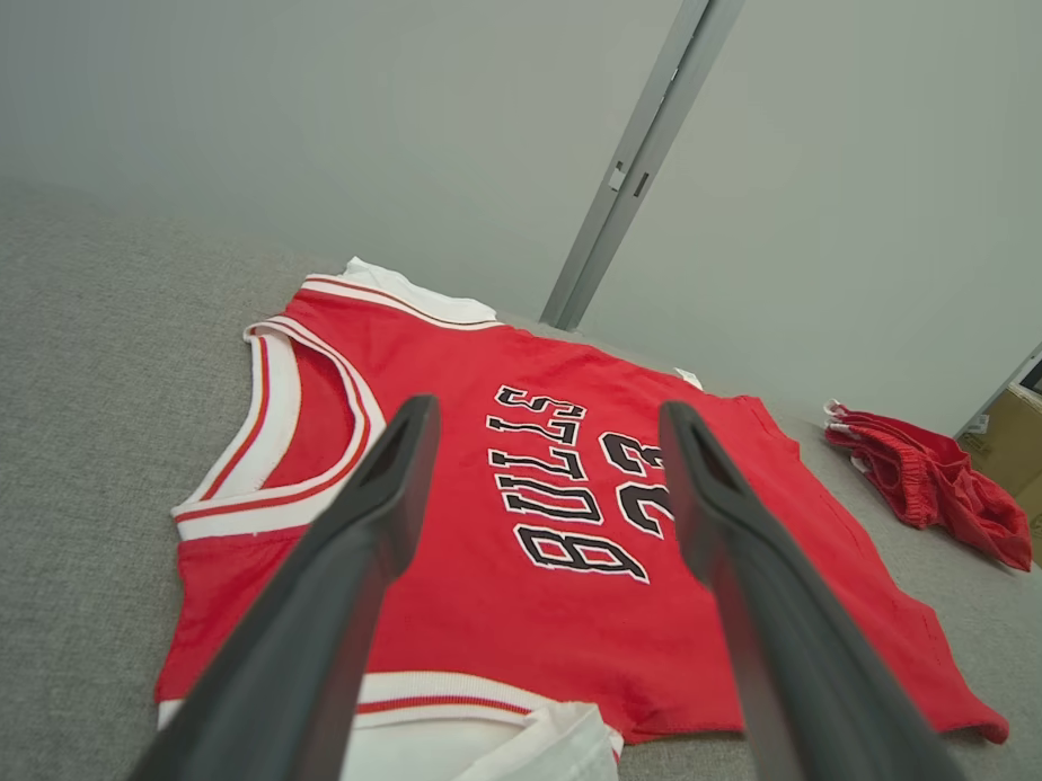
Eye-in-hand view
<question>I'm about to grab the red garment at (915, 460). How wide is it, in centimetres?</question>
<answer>7.7 centimetres</answer>
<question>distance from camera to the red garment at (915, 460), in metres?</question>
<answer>0.433 metres.</answer>
